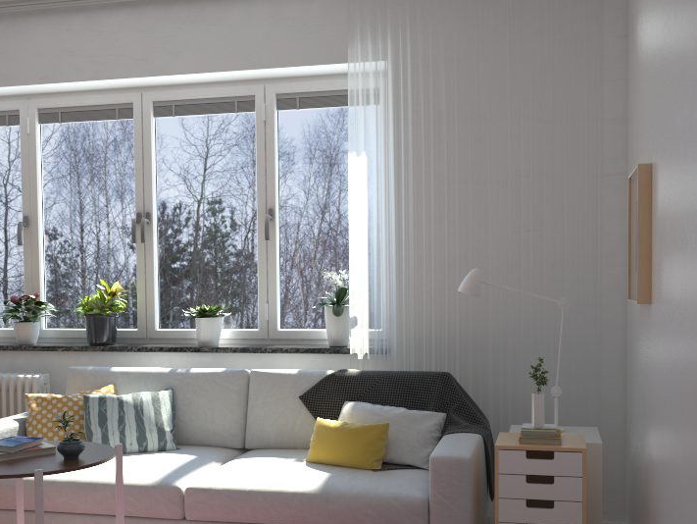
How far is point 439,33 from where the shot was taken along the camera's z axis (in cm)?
448

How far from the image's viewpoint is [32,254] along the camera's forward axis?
5349mm

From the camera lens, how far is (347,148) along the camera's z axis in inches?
194

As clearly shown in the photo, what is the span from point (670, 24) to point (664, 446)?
4.44 feet

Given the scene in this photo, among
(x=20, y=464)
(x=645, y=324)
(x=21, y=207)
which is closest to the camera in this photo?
(x=20, y=464)

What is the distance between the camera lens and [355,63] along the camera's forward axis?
15.0 ft

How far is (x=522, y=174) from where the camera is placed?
439cm

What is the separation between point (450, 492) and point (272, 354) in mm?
1653

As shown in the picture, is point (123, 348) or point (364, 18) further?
point (123, 348)

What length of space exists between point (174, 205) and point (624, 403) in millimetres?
2771

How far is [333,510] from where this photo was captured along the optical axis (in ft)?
11.4

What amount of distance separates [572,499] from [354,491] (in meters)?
0.86

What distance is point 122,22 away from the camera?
16.4ft

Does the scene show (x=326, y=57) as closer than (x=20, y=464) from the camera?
No

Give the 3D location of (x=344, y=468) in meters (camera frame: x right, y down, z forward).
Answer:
(-0.02, 0.91, 3.79)

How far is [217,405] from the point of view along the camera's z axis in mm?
4405

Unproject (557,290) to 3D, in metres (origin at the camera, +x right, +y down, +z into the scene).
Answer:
(1.05, 0.15, 4.35)

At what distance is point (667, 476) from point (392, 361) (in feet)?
6.39

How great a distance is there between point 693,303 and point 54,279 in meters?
4.11

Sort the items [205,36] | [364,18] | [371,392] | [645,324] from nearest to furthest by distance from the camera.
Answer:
[645,324] < [371,392] < [364,18] < [205,36]

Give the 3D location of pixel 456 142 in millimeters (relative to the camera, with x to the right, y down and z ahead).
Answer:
(548, -602, 4465)

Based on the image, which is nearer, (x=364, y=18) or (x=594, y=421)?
(x=594, y=421)

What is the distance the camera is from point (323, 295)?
4955mm
